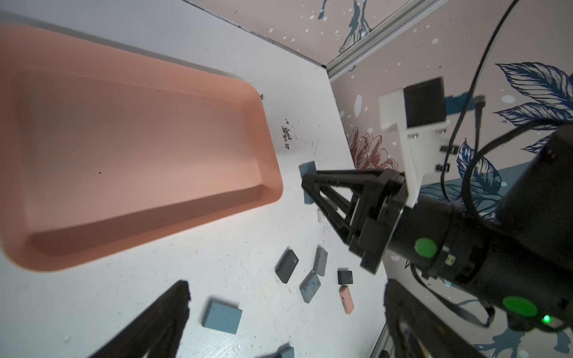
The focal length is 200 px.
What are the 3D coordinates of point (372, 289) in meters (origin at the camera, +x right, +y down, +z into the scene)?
(0.225, 0.278, 0.522)

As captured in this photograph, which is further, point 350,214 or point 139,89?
point 139,89

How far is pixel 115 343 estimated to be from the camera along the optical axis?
0.201 ft

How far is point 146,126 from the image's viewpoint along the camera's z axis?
0.242 metres

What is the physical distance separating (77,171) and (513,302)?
364mm

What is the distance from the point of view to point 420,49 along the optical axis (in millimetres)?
535

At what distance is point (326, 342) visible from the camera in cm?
36.5

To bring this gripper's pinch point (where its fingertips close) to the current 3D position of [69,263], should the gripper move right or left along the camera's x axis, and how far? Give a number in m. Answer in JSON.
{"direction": "left", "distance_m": 0.172}

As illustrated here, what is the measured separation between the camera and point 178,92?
0.923 ft

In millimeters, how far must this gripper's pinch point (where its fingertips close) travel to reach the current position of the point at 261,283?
233

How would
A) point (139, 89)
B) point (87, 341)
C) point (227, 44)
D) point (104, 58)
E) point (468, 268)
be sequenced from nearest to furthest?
point (468, 268) → point (87, 341) → point (104, 58) → point (139, 89) → point (227, 44)

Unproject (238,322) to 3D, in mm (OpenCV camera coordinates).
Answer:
(-59, 175, 255)

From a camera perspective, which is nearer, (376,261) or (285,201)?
(376,261)

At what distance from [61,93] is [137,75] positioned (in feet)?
0.228

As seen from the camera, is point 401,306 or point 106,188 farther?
point 106,188

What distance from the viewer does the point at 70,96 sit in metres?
0.201

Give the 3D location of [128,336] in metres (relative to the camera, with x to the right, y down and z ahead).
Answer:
(-0.050, 0.048, 0.064)

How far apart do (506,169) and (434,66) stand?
281mm

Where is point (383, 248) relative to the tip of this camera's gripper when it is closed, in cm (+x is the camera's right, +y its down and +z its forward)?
(7.6, 0.4, 6.2)

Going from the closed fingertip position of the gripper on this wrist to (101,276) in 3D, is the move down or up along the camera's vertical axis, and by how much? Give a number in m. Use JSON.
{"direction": "down", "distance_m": 0.037}

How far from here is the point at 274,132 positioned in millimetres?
405

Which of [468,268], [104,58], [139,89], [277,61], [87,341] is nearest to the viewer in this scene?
[468,268]

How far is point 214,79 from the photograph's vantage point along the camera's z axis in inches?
11.36

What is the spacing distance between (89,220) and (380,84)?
27.61 inches

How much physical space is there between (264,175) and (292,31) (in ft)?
1.250

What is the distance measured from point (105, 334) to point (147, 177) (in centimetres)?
14.0

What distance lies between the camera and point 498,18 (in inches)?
17.00
